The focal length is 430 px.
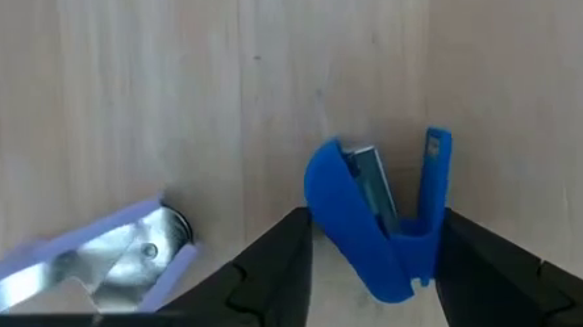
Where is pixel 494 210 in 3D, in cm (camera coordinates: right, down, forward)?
(5.2, 1.2, 10.5)

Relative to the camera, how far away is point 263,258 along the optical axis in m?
0.078

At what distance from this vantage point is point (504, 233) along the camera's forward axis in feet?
0.346

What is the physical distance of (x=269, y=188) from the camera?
111 mm

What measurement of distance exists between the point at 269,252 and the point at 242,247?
0.121 feet

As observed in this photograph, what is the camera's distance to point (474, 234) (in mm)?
85

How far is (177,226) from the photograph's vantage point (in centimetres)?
11.0

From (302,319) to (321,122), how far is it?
46 mm

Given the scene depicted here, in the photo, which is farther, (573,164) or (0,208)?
(0,208)

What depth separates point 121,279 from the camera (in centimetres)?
10.5

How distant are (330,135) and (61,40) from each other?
73 mm

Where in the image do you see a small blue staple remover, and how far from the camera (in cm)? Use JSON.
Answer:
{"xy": [380, 216], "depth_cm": 9.6}

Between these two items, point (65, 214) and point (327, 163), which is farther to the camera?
point (65, 214)

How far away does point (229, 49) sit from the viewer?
0.107 metres

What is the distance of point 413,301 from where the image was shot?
0.111 meters

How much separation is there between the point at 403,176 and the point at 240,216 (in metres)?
0.043

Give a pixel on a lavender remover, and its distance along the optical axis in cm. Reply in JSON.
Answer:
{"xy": [101, 255], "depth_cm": 10.4}

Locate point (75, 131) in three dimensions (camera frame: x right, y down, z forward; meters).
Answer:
(-0.056, -0.008, 0.116)
